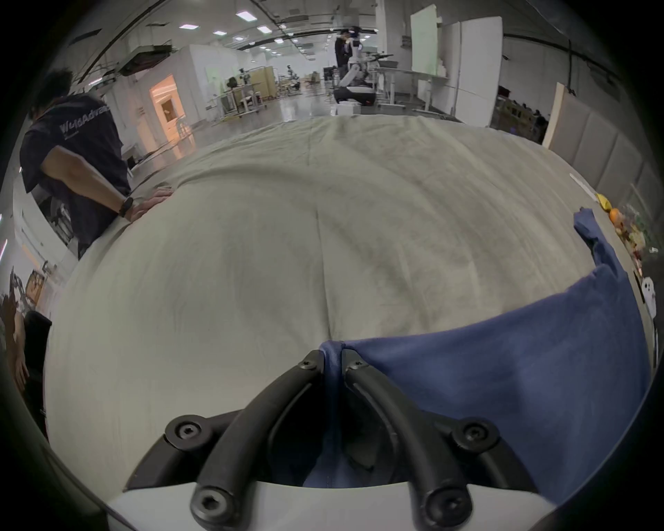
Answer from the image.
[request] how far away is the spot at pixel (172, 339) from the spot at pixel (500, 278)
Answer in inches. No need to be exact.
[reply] Somewhere around 10 inches.
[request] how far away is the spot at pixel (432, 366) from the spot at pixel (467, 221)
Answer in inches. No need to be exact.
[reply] Somewhere around 5 inches.
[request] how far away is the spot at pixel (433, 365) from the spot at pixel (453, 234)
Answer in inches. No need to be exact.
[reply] Somewhere around 4 inches.
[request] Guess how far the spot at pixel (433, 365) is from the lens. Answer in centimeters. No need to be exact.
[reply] The spot at pixel (433, 365) sits about 11 centimeters away.
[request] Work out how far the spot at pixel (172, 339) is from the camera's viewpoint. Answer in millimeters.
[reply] Roughly 116 millimeters.
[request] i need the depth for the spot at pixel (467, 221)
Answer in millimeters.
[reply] It's 157 millimeters away.
